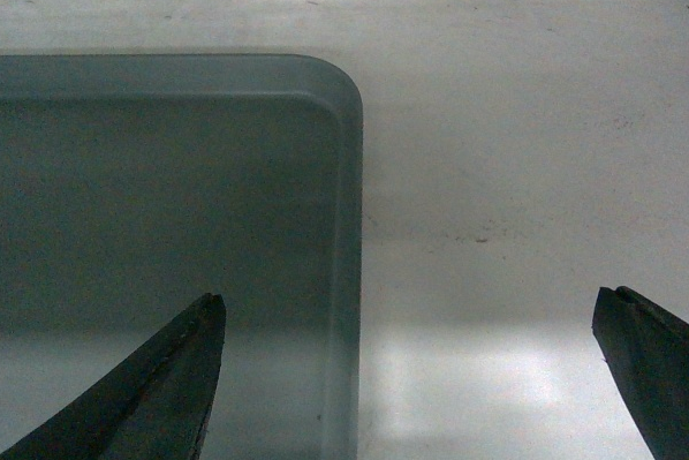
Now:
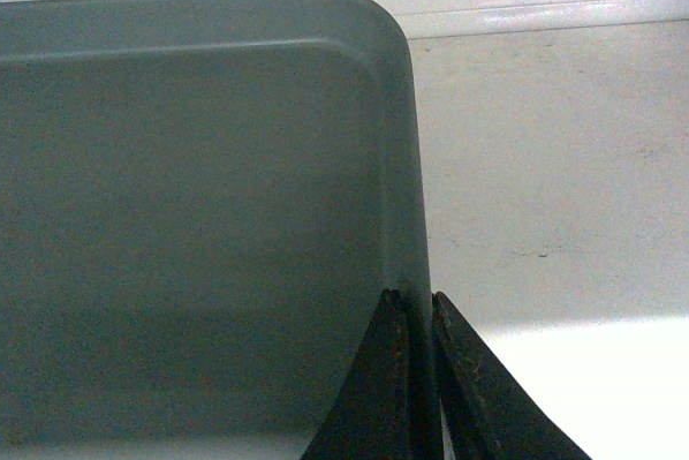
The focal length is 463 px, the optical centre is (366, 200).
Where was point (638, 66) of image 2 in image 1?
[619, 26]
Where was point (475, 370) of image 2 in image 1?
on the gripper
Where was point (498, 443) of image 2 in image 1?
on the gripper
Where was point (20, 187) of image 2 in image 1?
out of view
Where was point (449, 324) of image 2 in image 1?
on the gripper
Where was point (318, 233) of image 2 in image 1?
moved
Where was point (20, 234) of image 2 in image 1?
out of view
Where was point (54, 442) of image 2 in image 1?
out of view
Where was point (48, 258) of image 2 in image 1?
out of view
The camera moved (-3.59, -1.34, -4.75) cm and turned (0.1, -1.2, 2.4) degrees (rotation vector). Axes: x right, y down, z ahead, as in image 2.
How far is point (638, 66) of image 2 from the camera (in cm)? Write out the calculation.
Same point in image 1: (619, 26)
Lens distortion: small
Without the rotation = (619, 26) rotated by (-0.1, 1.2, -2.4) degrees = (624, 14)
Shift in y = 14 - 66 = -52 px
Pixels from centre = 14 - 200 = -186 px
Depth = (focal length * move down - pixels from centre * move ahead) / shift = (463 * (-1.34) - (-186) * (-4.75)) / (-52) = (-620.42 - 883.5) / (-52) = -1503.92 / (-52) = 28.9 cm
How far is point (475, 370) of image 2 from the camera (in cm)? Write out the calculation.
Same point in image 1: it moves with the camera, so can't triangulate
Estimated depth ~ 7.5 cm
